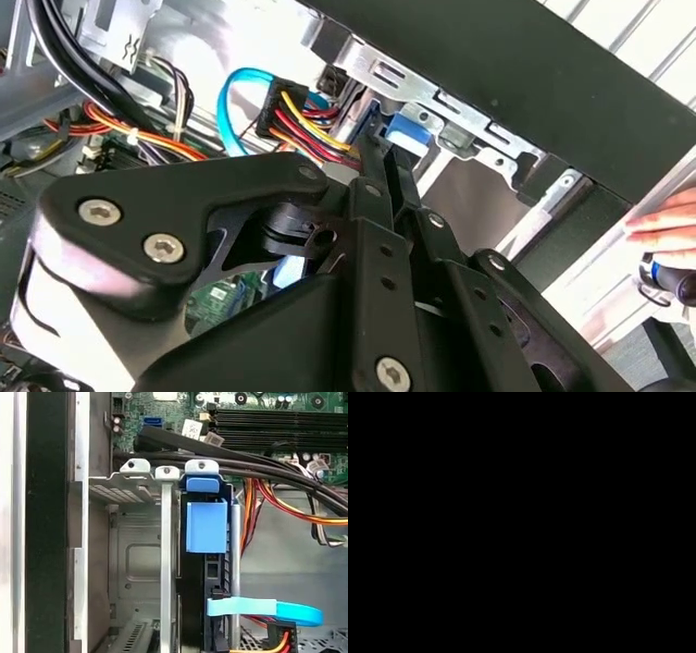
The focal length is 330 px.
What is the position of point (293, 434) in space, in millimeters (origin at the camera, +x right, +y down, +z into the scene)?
(112, -83, 306)

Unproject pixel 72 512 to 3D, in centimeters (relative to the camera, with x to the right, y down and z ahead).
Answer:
(-4.8, -0.5, 16.2)

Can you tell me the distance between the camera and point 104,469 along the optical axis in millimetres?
295

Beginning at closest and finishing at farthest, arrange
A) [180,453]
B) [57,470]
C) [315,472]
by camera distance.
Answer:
[57,470] < [180,453] < [315,472]

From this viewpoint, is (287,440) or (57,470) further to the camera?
(287,440)

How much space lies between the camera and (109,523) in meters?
0.33

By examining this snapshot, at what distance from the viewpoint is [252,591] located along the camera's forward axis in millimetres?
323

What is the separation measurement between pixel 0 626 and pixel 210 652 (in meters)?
0.25

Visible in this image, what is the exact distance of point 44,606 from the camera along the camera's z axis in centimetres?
15.6

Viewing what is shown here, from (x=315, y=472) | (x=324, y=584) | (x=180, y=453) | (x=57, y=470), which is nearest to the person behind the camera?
(x=57, y=470)

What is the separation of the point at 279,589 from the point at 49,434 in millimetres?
254

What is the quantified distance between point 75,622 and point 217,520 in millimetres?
86

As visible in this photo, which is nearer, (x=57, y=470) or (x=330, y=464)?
(x=57, y=470)

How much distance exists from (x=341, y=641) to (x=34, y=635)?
0.859 ft

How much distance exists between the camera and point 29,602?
0.16m

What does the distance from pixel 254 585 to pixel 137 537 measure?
0.12m

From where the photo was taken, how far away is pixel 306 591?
32.2 cm

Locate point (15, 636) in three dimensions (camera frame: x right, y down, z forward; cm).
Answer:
(-15.4, 11.2, 33.3)

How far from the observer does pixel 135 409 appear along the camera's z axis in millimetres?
319

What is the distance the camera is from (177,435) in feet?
0.82

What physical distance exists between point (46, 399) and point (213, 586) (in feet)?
0.40

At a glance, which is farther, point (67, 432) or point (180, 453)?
point (180, 453)

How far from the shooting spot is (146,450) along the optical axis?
278 mm
